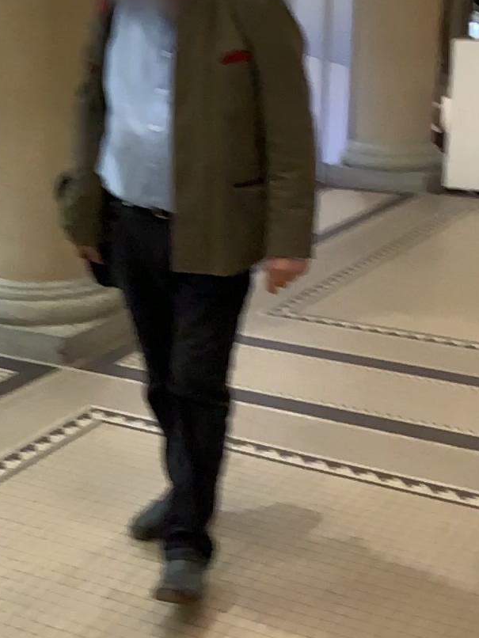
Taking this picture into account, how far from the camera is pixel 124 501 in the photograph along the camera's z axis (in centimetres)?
358

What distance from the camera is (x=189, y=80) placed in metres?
2.82

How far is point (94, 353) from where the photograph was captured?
474 cm

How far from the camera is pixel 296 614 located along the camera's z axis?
3.01 metres

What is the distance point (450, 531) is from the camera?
3481 millimetres

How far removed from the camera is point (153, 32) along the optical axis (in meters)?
2.86

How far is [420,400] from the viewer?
444cm
